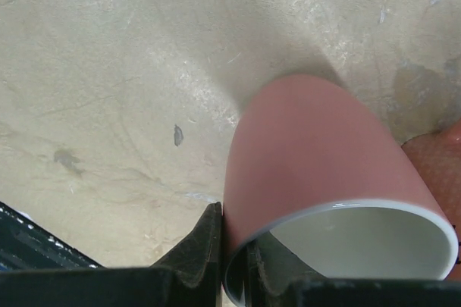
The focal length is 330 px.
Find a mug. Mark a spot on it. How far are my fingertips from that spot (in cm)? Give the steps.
Where the fingertips would meet: at (233, 230), depth ≈ 14.8 cm
Mug: at (326, 188), depth ≈ 9.6 cm
Forward = object depth − fingertip depth = 9.6 − 14.8 = -5.2 cm
Right of the fingertips ≈ 2.8 cm
Down from the fingertips ≈ -2.1 cm
Total distance = √(forward² + right² + down²) = √((-5.2)² + 2.8² + (-2.1)²) = 6.3 cm
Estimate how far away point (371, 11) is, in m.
0.163
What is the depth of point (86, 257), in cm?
27.2
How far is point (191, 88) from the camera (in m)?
0.187
